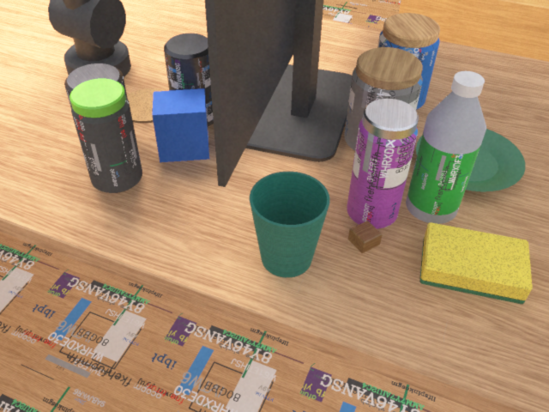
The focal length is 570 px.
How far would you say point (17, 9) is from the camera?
1.08 meters

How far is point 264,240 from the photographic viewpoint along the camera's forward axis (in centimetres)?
59.4

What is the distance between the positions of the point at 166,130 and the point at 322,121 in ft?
0.75

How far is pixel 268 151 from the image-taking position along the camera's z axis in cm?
78.4

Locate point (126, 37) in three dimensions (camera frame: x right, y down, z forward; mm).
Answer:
(-265, -302, 1013)

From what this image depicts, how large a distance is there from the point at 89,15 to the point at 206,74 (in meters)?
0.21

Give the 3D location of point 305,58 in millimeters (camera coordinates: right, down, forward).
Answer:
(42, -197, 764)

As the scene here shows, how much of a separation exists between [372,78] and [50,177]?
1.431ft

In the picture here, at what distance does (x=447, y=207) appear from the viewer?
67.9 cm

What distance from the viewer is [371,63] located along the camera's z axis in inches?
28.37

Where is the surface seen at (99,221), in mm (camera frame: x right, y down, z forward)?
(-215, 19, 690)

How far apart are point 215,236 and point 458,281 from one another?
276mm

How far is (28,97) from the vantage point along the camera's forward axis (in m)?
0.88

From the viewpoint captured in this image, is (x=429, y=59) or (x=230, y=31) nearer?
(x=230, y=31)

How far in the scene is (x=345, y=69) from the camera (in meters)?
0.94

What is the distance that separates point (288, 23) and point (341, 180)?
8.26 inches

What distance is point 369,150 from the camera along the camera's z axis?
609 mm

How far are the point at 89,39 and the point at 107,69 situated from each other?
143 mm

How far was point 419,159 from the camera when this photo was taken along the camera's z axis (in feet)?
2.16
